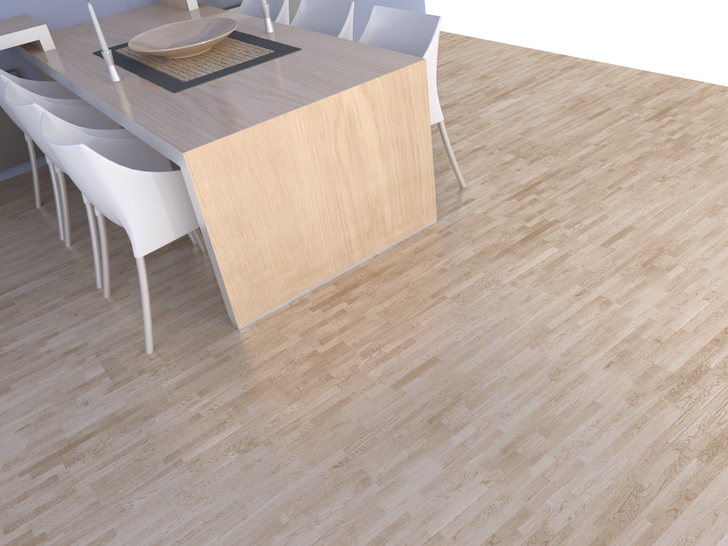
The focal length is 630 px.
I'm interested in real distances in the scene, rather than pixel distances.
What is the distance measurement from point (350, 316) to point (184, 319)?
2.15ft

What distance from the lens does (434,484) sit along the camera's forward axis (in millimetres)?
1701

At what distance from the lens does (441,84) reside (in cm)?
416

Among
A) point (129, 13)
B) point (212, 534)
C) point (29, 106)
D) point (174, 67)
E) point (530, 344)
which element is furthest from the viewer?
point (129, 13)

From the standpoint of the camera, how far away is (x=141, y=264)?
2.16 metres

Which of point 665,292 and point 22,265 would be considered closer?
point 665,292

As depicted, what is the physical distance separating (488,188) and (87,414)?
6.37ft

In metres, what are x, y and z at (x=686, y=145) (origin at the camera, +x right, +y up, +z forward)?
(1.57, 0.62, 3.06)

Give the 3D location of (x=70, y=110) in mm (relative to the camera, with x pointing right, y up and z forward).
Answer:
(-1292, 716, 2778)

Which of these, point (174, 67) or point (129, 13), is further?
point (129, 13)

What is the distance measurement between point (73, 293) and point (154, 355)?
2.16ft

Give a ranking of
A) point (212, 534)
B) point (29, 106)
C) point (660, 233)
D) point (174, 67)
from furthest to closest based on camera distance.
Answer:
point (174, 67) → point (660, 233) → point (29, 106) → point (212, 534)

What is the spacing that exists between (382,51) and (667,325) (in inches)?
57.8

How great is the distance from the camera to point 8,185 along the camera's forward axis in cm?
372

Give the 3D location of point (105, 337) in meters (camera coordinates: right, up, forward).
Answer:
(-0.99, -0.25, 2.41)

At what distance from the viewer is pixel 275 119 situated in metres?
2.08

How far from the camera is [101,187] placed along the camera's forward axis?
6.61 ft

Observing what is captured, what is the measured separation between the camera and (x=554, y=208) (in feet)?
9.02

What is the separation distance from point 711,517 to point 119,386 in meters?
1.82

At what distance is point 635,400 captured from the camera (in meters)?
1.84

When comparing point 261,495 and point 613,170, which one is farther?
point 613,170

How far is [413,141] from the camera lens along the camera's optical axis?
250cm

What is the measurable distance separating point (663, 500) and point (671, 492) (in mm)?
35
